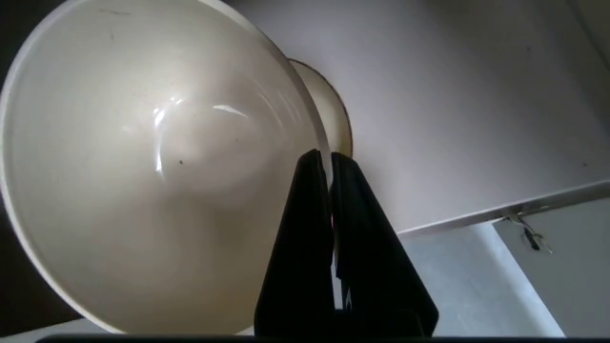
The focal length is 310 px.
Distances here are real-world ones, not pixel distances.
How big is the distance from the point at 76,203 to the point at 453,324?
56.4cm

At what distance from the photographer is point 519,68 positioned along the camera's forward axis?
0.194m

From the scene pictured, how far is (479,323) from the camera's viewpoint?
1.648ft

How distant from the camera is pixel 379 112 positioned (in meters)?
0.220

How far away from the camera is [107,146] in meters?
0.172

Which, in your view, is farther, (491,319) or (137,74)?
(491,319)

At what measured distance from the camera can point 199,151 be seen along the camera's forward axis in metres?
0.183

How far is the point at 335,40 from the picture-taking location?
0.235 metres

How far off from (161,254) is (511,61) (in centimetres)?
24.1

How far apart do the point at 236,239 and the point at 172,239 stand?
1.43 inches

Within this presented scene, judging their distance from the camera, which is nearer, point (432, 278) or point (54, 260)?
point (54, 260)

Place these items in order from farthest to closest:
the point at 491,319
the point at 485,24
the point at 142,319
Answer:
the point at 491,319 → the point at 485,24 → the point at 142,319

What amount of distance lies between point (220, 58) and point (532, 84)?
0.186 meters

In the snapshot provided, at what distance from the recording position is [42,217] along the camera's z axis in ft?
0.494

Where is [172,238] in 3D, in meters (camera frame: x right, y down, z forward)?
(-0.074, 0.038, 0.177)

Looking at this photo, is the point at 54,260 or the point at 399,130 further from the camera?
the point at 399,130

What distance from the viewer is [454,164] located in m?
0.201

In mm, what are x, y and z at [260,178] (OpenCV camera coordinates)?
(-24, 4, 177)

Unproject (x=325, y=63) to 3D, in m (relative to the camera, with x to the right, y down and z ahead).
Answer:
(0.017, -0.082, 0.237)

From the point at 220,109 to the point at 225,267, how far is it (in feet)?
0.288

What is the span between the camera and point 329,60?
23.5cm

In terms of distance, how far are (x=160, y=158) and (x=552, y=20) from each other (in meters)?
0.253

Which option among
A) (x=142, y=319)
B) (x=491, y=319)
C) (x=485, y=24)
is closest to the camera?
(x=142, y=319)
